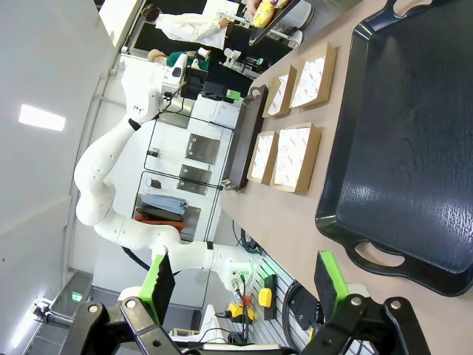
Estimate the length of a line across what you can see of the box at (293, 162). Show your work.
True size ~ 14.7 cm
Endpoints: (287, 191), (302, 123)
Size in the image = sqrt((302 - 287)**2 + (191 - 123)**2) = 70 px
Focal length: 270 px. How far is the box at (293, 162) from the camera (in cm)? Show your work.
Distance = focal length * true size / size in the image = 270 * 14.7 / 70 = 56.7 cm
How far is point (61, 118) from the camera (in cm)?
260.8
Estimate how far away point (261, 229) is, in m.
0.676
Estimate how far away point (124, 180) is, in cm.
387.0
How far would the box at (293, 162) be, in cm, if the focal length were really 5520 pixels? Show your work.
Distance = focal length * true size / size in the image = 5520 * 14.7 / 70 = 1159.2 cm
